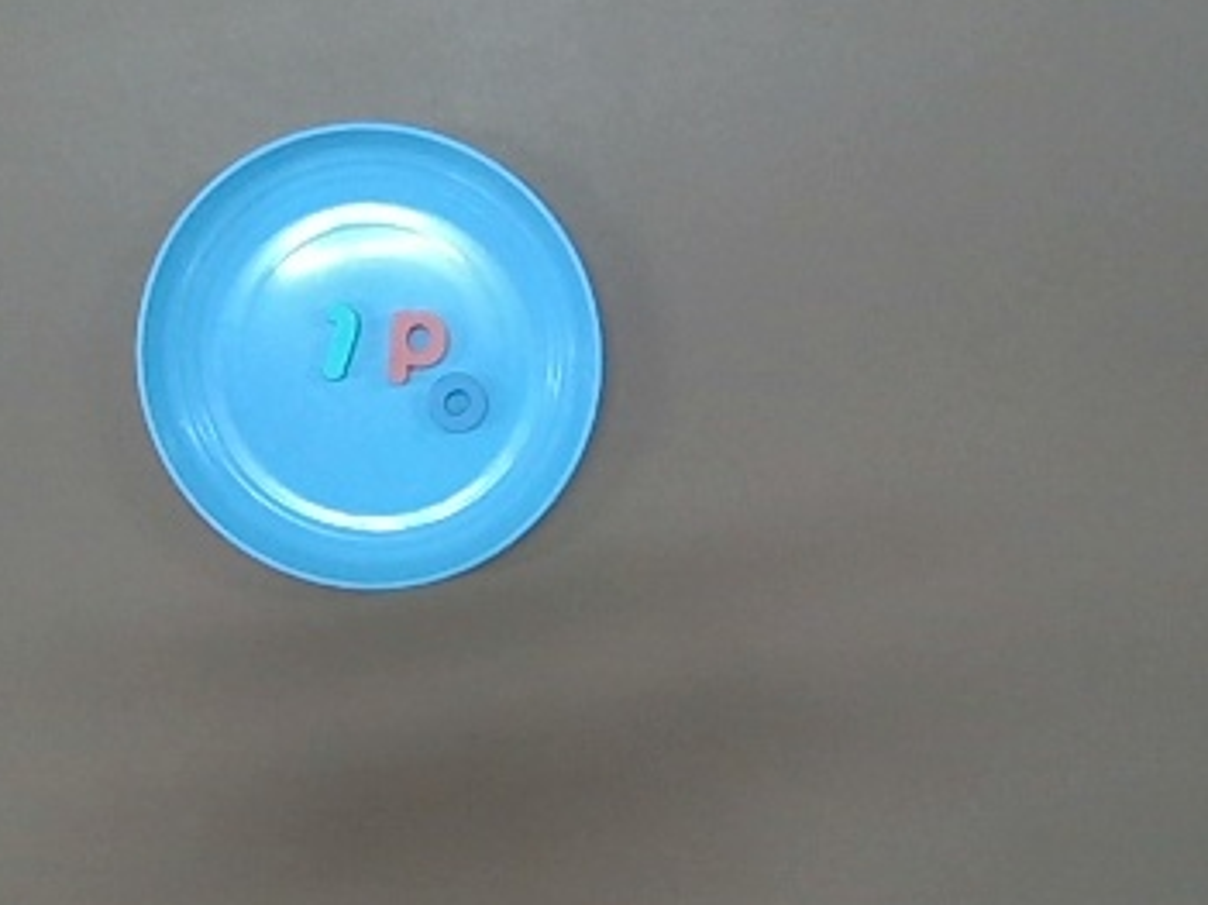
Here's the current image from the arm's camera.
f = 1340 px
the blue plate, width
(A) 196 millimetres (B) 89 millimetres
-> A
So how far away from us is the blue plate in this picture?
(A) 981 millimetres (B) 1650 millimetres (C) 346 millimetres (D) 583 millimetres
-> D
